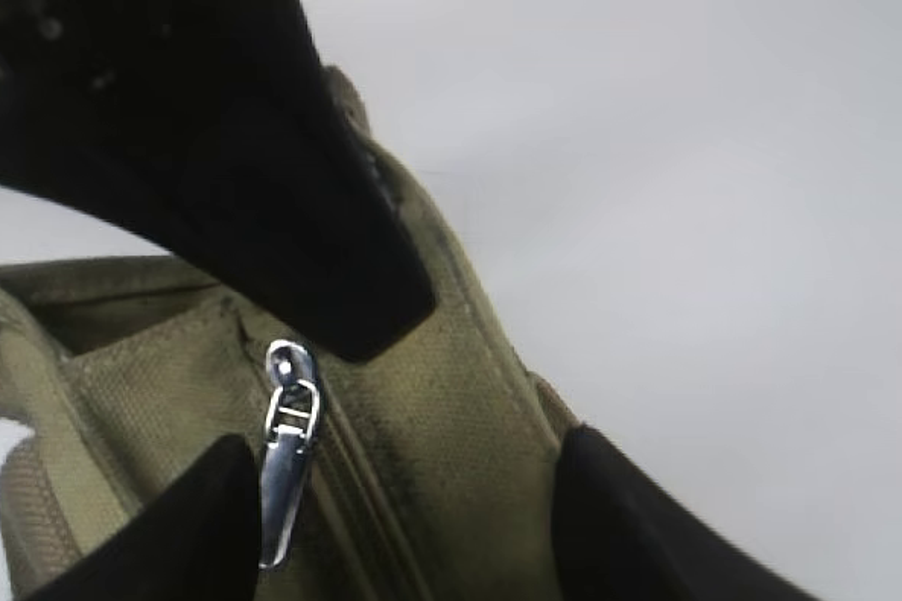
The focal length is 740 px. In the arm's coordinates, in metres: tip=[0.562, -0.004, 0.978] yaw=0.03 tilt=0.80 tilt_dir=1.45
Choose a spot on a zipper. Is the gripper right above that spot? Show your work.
Zipper: pixel (376, 534)
Going straight down, the gripper lands at: (391, 512)
Gap right in the picture ≈ -0.003 m
Gap up in the picture ≈ -0.004 m
Picture right, in the arm's axes = (cos(yaw), sin(yaw)) = (cos(0.03), sin(0.03)) = (1.000, 0.030)
Picture up, in the arm's axes = (-sin(yaw), cos(yaw)) = (-0.030, 1.000)
Move = gap right × picture right + gap up × picture up = -0.003 × (1.000, 0.030) + (-0.004) × (-0.030, 1.000) = (-0.003, -0.004) m
New position = tip + move = (0.562, -0.004) + (-0.003, -0.004) = (0.559, -0.008) m
Distance to move = √((-0.003)² + (-0.004)²) = 0.005 m
Lined up (within 0.02 m)? 0.005 < 0.02, so yes
